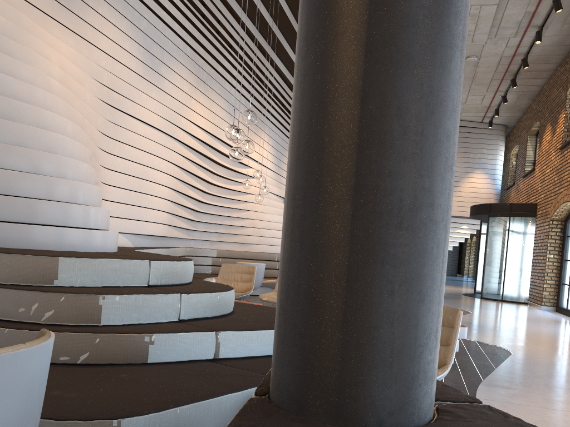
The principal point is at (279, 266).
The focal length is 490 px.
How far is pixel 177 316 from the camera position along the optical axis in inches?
117

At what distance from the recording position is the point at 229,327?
2918 millimetres

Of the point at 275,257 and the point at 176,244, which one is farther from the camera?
the point at 275,257

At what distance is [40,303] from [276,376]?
6.29 ft

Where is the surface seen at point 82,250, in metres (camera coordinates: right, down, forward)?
(-1.42, -0.12, 3.54)

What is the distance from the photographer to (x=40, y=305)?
8.35ft

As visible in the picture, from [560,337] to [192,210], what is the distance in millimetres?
6495

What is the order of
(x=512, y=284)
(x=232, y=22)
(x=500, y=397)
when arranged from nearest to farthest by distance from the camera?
(x=500, y=397) < (x=232, y=22) < (x=512, y=284)

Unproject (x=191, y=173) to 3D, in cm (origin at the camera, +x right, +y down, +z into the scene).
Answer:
(-147, -156, 822)

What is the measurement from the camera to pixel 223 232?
10424 millimetres

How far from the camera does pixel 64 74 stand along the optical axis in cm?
453

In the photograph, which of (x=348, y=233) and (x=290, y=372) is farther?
(x=290, y=372)

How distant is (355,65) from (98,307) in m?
2.10

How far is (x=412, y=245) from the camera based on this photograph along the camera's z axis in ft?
3.15

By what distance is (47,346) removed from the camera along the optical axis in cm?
132

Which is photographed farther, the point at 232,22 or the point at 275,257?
the point at 275,257

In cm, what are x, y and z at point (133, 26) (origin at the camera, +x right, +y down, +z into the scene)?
(-176, -289, 591)

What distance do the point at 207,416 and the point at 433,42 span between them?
5.64 ft

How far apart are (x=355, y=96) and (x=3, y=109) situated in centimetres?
341

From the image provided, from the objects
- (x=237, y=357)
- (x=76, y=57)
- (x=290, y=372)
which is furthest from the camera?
(x=76, y=57)

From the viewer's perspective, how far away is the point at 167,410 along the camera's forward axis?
6.48 ft

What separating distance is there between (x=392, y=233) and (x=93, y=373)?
1.90 metres

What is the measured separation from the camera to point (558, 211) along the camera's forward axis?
37.8 ft
